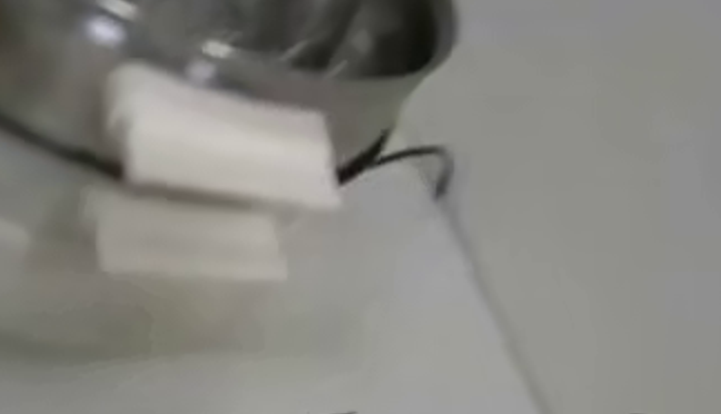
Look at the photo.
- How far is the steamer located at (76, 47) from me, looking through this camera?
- Approximately 26.5 cm
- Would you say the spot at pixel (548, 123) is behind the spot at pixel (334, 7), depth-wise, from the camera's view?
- Yes
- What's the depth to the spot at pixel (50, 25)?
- Approximately 26.2 cm
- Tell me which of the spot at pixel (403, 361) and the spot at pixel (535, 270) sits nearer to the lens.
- The spot at pixel (403, 361)
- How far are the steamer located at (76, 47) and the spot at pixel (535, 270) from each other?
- Approximately 42.5 cm
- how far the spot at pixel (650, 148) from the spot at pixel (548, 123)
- Approximately 10.1 cm
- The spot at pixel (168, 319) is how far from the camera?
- Approximately 44.8 cm
